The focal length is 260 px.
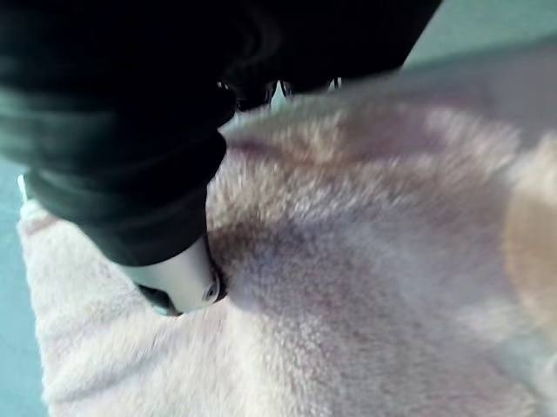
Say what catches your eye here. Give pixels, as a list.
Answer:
- towel [365, 261]

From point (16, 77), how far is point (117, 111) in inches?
1.15

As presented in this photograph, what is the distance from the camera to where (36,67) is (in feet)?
0.26

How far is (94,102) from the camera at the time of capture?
0.09 m

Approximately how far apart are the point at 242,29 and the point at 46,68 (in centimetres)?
7.5

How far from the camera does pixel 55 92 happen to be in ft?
0.29

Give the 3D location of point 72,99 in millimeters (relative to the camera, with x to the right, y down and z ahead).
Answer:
(-69, -42, 91)

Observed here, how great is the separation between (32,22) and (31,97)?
4.8 centimetres

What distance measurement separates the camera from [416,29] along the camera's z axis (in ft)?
0.70

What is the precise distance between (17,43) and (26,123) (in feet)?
0.18

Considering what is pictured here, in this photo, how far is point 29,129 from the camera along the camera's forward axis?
0.318 ft

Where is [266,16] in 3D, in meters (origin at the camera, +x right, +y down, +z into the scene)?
(-0.003, -0.108, 0.139)

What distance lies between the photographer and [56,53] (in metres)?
0.08

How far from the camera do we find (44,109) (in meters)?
0.09

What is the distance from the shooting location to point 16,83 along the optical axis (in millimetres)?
82
